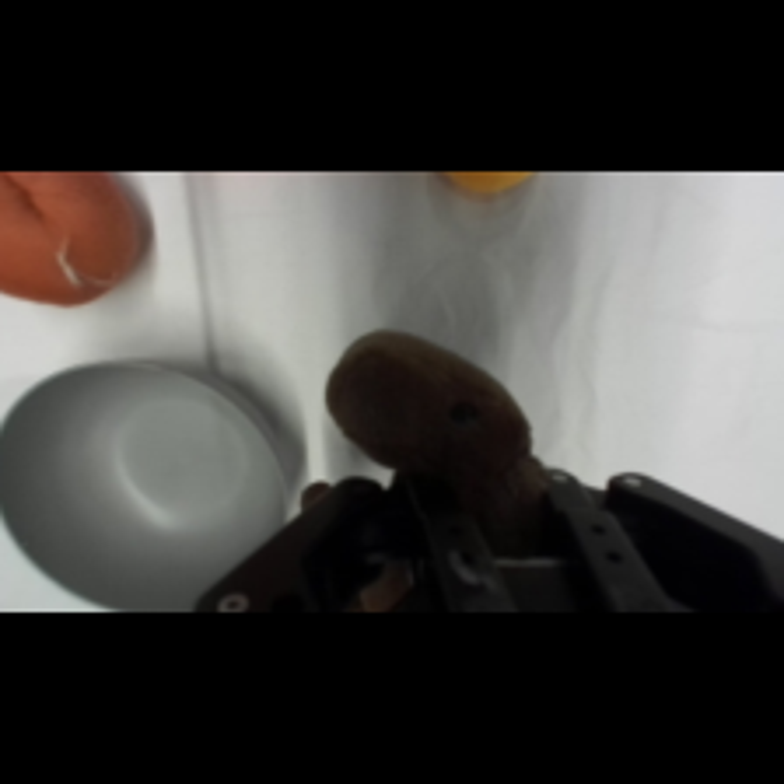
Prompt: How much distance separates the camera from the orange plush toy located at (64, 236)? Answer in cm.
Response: about 20.8 centimeters

